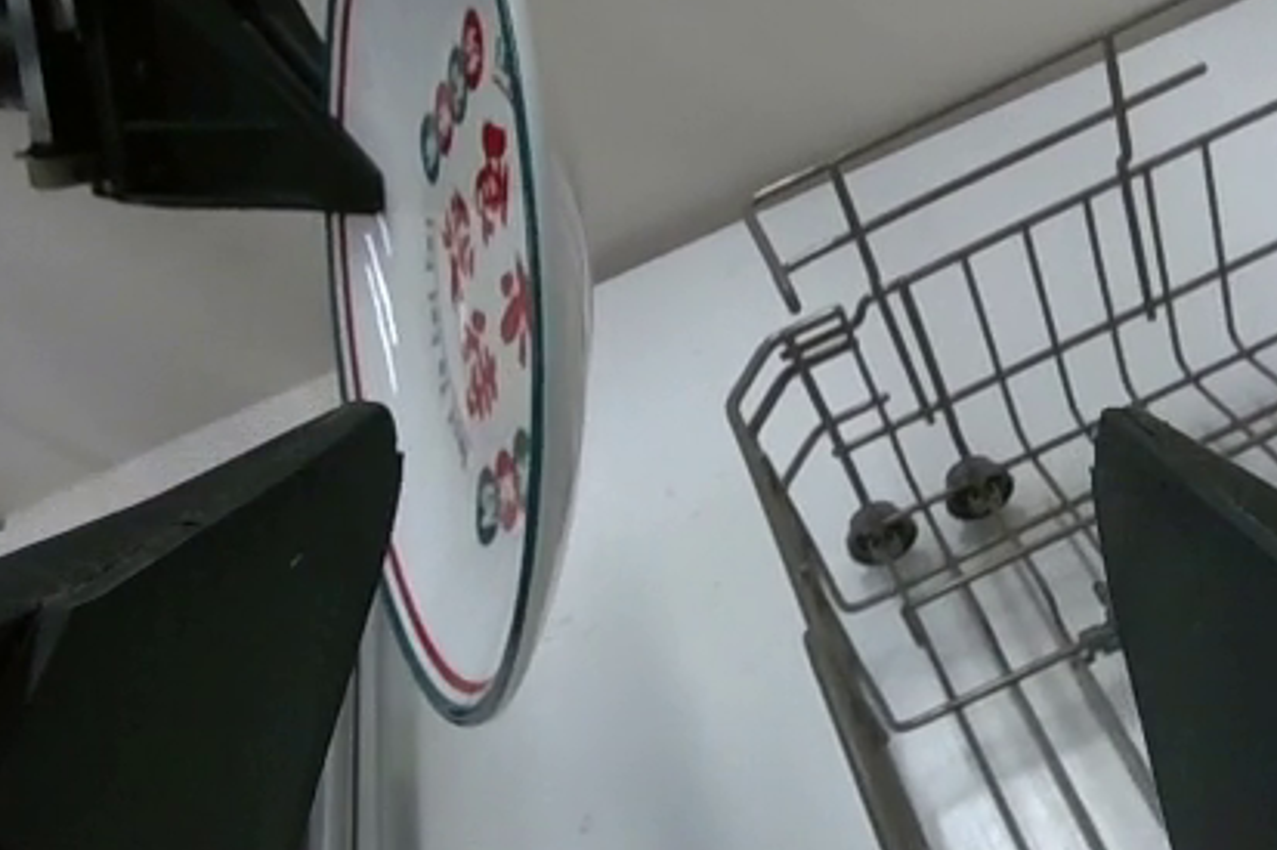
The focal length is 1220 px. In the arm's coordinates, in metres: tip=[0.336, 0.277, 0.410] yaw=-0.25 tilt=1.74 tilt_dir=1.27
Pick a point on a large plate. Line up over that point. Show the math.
Large plate: pixel (462, 285)
Going straight down, the gripper lands: below the image
Offset right in the image ≈ -0.091 m
Offset up in the image ≈ 0.117 m
Image right, in the arm's axes = (cos(yaw), sin(yaw)) = (cos(-0.25), sin(-0.25)) = (0.969, -0.247)
Image up, in the arm's axes = (-sin(yaw), cos(yaw)) = (0.247, 0.969)
Move = offset right × image right + offset up × image up = -0.091 × (0.969, -0.247) + 0.117 × (0.247, 0.969) = (-0.059, 0.136) m
Goal = tip + move = (0.336, 0.277) + (-0.059, 0.136) = (0.277, 0.413) m
Length of the move = √((-0.059)² + 0.136²) = 0.148 m
Lined up before the move (within 0.02 m)? 0.148 ≥ 0.02, so no
